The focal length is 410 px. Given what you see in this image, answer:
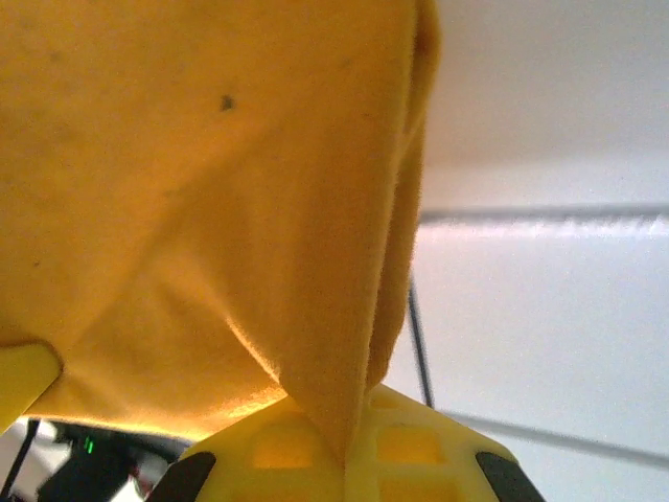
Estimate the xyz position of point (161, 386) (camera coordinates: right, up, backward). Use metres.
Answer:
(-0.063, -0.048, -0.151)

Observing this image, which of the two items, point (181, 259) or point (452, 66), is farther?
point (181, 259)

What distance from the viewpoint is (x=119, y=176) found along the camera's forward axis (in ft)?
0.461

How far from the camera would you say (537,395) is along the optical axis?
15.8 centimetres

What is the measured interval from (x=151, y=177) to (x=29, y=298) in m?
0.078

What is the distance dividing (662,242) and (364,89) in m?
0.090

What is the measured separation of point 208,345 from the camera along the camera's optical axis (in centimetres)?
14.1

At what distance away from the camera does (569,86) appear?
0.328 ft

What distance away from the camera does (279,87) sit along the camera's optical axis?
113mm

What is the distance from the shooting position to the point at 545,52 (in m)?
0.098

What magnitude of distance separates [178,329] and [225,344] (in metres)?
0.021

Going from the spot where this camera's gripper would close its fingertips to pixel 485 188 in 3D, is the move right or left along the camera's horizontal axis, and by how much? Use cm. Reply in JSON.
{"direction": "right", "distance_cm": 4.3}

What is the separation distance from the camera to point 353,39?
0.327 feet

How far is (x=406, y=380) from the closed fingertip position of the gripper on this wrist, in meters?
0.099

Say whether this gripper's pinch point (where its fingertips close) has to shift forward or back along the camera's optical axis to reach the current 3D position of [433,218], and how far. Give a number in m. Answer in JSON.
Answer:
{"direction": "forward", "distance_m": 0.042}

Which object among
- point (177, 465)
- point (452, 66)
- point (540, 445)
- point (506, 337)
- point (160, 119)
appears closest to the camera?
point (177, 465)

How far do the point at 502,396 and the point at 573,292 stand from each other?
0.059 meters

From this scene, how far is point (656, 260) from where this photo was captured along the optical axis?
0.374ft

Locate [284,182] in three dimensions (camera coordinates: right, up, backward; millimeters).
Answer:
(-14, 20, -116)

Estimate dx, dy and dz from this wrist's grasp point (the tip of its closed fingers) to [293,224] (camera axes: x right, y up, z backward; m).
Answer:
(-0.013, 0.043, -0.019)

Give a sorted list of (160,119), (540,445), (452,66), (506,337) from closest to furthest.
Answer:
(452,66), (160,119), (506,337), (540,445)

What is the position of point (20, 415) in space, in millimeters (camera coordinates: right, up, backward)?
(-124, -63, -161)

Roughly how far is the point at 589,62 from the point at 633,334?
0.085 meters

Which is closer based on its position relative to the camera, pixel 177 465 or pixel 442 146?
pixel 177 465

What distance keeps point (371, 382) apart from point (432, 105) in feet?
0.254

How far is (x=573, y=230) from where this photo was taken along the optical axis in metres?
0.119

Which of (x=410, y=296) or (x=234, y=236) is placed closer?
(x=234, y=236)
